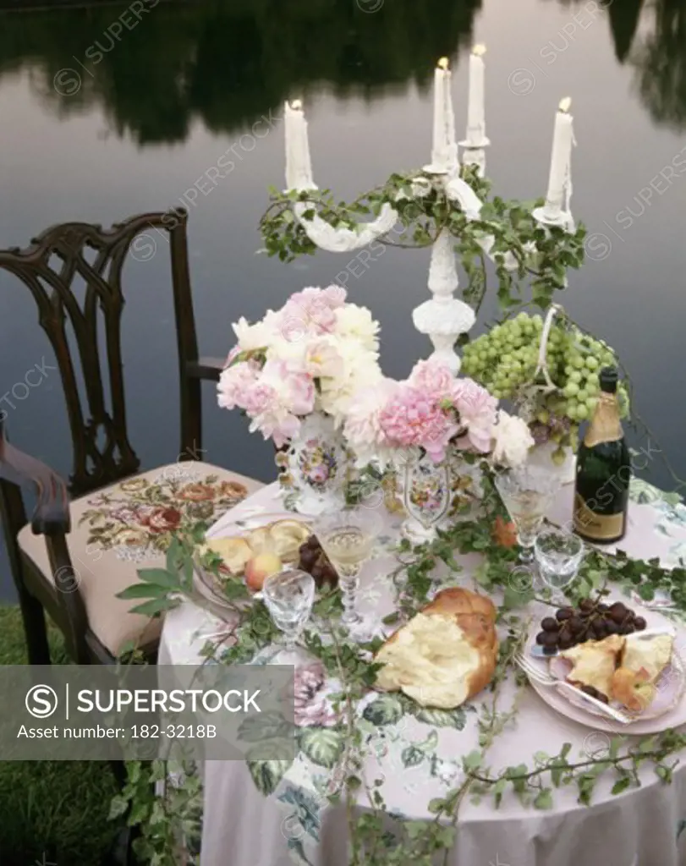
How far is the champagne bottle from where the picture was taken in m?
2.42 meters
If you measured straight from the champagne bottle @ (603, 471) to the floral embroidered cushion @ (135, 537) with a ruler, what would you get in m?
0.96 meters
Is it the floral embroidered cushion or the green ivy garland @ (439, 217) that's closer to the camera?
the green ivy garland
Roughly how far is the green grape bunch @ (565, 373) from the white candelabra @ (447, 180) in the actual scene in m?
0.38 meters
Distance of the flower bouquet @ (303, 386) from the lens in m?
2.22 meters
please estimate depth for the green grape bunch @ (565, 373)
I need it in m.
2.43 meters
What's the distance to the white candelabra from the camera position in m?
2.41 meters
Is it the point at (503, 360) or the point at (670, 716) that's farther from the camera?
the point at (503, 360)
